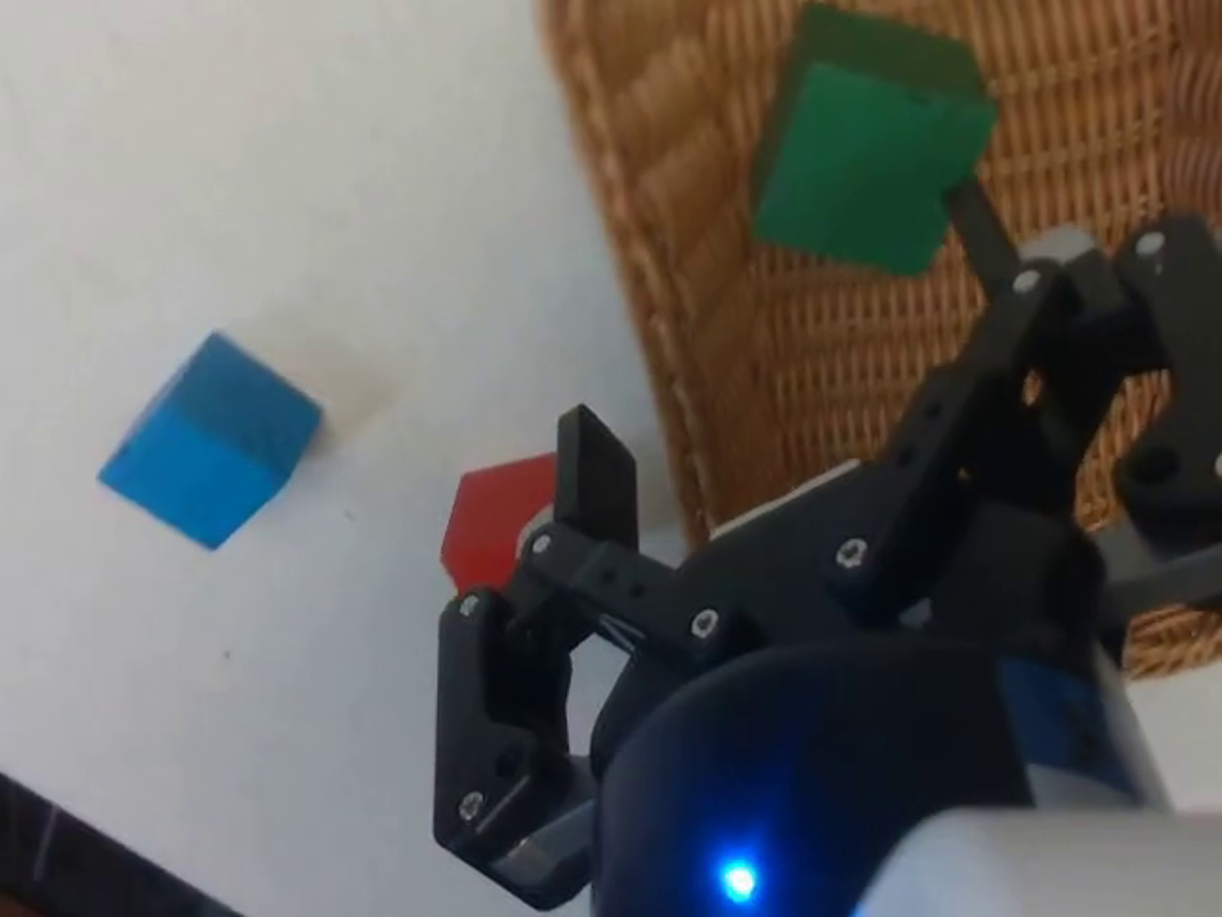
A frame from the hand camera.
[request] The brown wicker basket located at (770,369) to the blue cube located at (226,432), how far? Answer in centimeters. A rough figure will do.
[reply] 19 cm.
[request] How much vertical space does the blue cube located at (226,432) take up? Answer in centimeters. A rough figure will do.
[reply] 5 cm.
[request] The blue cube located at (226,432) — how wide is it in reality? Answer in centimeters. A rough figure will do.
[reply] 5 cm.
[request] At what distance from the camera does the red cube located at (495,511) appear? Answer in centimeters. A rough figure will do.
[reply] 44 cm.
